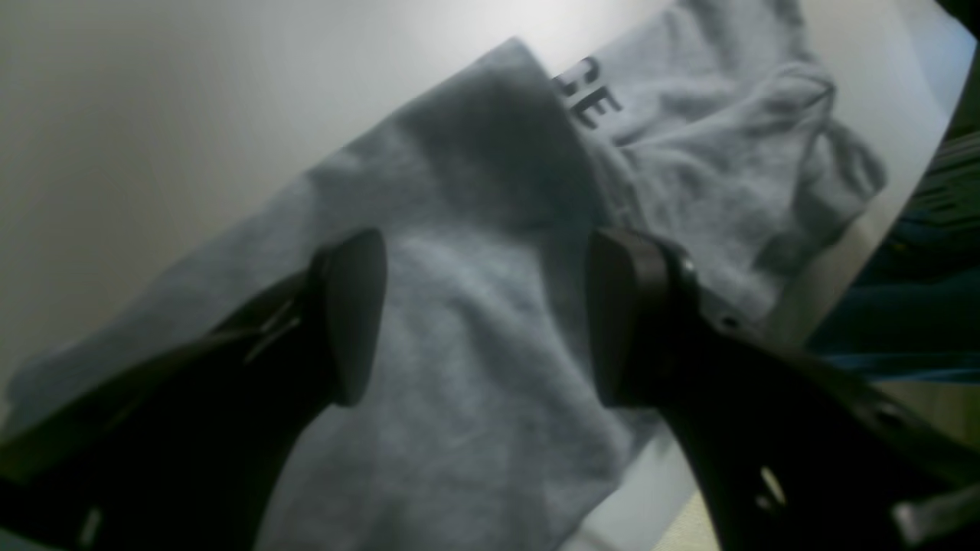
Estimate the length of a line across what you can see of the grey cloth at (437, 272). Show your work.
Real size ≈ 19.7 cm
Endpoints: (349, 145), (597, 502)
Size in pixels = √((597 − 349)² + (502 − 145)²) = 435 px
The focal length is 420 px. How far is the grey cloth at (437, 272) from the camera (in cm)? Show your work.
Distance = focal length × real size / size in pixels = 420 × 19.7 / 435 = 19.0 cm
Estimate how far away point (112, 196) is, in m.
0.161
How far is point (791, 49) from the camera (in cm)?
31.0
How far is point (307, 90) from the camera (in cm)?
20.0
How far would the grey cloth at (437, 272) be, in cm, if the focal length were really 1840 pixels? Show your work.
Distance = focal length × real size / size in pixels = 1840 × 19.7 / 435 = 83.3 cm
